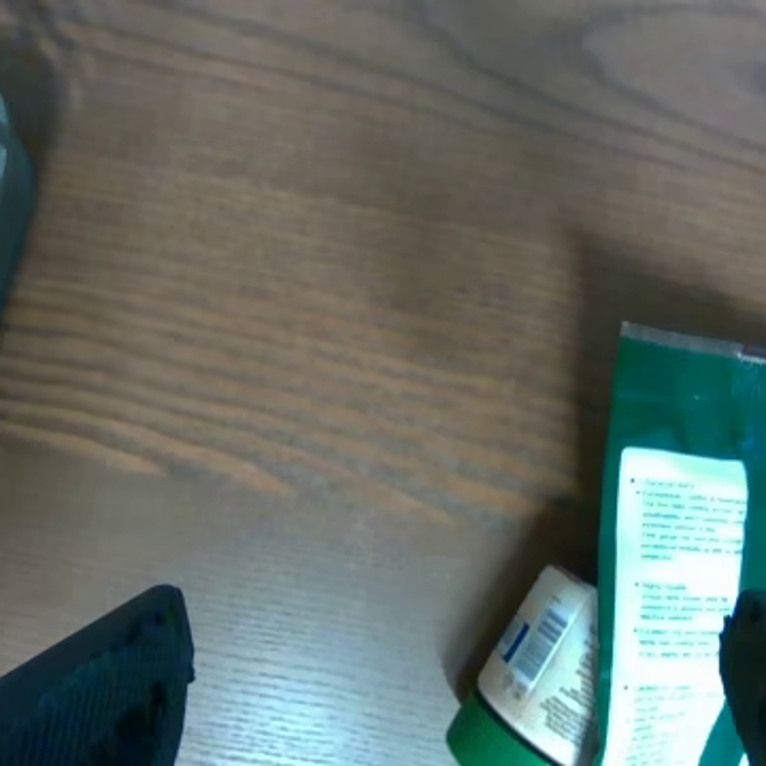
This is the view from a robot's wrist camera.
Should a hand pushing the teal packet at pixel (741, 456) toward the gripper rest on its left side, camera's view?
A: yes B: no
B
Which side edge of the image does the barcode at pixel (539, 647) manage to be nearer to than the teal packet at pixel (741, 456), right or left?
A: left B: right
A
